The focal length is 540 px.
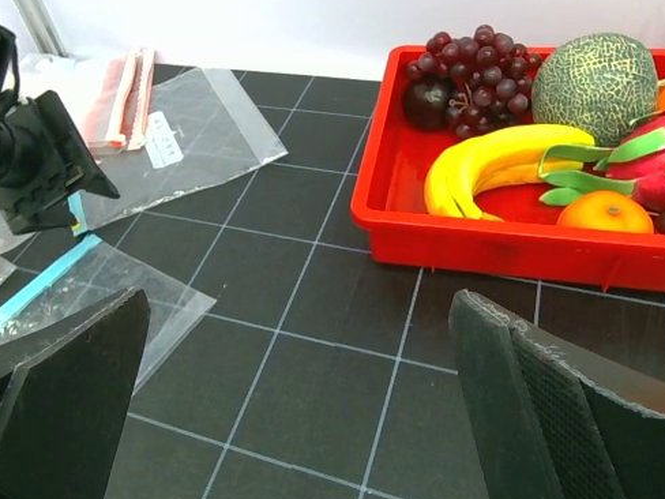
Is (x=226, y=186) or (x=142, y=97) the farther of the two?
(x=142, y=97)

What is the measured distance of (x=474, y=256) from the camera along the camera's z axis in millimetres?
473

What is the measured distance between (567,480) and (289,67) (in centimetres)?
74.4

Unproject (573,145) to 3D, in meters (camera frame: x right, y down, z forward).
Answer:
(0.222, -0.097, 0.502)

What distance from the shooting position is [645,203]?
48.7 centimetres

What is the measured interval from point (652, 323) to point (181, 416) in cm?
39.5

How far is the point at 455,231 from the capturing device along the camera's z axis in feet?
1.429

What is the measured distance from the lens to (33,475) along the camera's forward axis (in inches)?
3.40

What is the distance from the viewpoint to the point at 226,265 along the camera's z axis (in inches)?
20.92

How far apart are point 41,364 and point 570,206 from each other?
470 mm

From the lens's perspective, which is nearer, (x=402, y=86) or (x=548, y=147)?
(x=548, y=147)

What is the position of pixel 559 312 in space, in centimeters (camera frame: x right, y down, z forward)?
(19.4, 5.4, 46.7)

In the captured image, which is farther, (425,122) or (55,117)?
(425,122)

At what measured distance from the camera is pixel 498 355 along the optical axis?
11.9 cm

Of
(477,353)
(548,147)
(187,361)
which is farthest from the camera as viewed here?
(548,147)

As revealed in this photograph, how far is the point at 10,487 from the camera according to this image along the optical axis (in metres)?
0.080

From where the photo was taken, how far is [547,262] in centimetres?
46.1

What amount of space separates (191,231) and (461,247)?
0.281 metres

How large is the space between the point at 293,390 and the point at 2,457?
369mm

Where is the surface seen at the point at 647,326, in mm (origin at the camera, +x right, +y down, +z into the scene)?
(261, 64, 452)

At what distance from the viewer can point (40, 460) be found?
3.50 inches

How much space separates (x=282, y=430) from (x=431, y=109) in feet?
1.256

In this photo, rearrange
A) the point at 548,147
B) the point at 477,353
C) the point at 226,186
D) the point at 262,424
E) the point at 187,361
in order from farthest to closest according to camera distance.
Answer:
the point at 226,186 > the point at 548,147 > the point at 187,361 > the point at 262,424 > the point at 477,353
